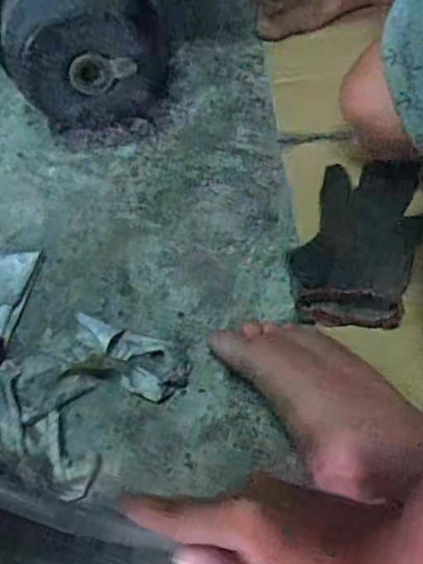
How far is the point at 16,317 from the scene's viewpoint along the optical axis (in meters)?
0.56

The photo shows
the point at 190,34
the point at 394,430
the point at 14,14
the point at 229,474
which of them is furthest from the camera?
the point at 190,34

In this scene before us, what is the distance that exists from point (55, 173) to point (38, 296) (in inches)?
5.97

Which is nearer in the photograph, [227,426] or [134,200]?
[227,426]

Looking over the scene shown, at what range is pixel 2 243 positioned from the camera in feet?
2.02

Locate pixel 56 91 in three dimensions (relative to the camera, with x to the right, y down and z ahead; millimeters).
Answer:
(-148, -181, 591)

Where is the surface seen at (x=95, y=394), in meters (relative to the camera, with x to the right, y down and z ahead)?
(-0.101, 0.098, 0.530)

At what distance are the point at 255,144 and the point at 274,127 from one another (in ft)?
0.10

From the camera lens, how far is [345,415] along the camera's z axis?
1.425ft

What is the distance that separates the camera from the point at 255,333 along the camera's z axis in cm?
51.0

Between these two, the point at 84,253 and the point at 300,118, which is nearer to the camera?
the point at 84,253

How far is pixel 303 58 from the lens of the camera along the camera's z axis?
0.71 meters

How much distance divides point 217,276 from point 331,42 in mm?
328

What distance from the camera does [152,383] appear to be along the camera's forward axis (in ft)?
1.69

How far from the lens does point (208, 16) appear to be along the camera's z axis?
74.9 cm

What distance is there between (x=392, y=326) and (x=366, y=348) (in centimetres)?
2.9

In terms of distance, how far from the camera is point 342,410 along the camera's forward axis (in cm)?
43.9

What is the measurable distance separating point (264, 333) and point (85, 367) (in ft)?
0.50

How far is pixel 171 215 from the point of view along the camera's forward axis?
621 mm

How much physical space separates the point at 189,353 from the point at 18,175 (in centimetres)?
28.4

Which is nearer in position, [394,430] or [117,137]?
[394,430]

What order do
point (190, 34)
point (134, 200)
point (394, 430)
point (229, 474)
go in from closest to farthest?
point (394, 430) → point (229, 474) → point (134, 200) → point (190, 34)

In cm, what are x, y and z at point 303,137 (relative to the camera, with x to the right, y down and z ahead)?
(9.7, -15.2, 65.8)
